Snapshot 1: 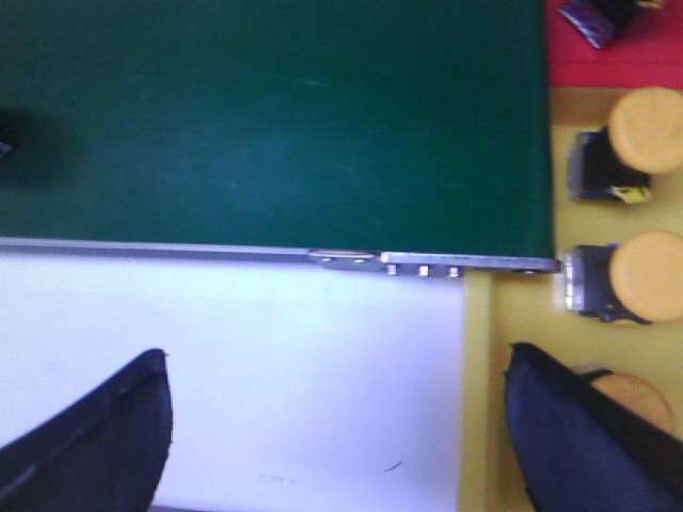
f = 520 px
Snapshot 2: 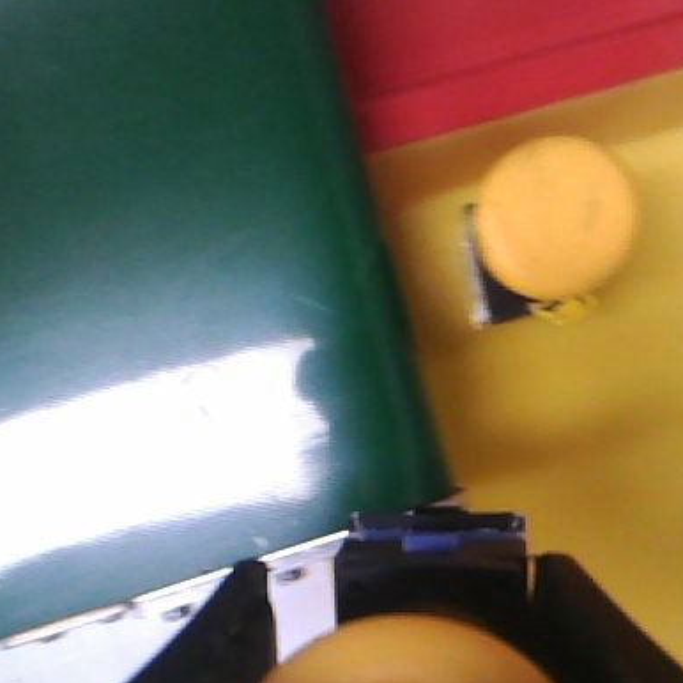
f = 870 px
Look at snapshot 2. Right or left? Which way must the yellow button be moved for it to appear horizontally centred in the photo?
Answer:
Left
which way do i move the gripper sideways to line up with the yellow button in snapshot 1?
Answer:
Right
